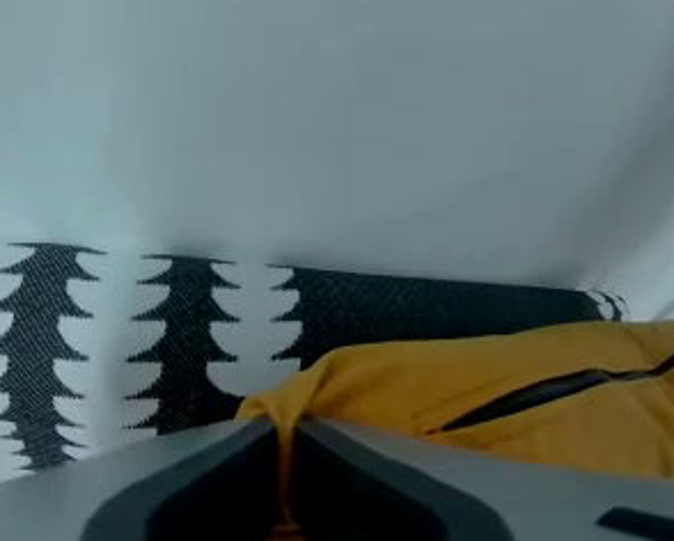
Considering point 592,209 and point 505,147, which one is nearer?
point 505,147

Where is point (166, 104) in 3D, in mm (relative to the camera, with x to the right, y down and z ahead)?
(-55, -55, 97)

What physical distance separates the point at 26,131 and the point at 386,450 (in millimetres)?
153

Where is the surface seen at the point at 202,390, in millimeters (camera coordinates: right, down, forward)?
(-59, 55, 144)

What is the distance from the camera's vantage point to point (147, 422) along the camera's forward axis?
0.435 feet

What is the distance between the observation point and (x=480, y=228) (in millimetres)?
200

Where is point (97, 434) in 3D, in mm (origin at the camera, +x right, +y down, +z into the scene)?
(-103, 75, 124)

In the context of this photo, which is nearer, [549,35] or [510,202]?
[549,35]

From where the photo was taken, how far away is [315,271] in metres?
0.184

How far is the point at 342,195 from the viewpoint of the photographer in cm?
15.0

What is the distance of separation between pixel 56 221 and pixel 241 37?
0.335 feet

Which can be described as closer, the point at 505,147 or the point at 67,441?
the point at 67,441

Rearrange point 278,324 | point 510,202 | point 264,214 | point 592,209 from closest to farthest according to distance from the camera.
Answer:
point 264,214 → point 278,324 → point 510,202 → point 592,209

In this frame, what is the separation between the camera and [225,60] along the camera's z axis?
9.4cm

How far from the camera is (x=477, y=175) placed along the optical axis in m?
0.167

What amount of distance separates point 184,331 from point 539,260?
240 mm

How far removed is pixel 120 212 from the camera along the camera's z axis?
0.391 ft

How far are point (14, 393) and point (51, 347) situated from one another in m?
0.026

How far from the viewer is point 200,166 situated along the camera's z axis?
0.118 metres

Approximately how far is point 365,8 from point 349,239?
104 mm

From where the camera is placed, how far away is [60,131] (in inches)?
3.47

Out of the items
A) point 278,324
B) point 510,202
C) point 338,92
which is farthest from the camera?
point 510,202

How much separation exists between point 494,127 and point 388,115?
2.18 inches
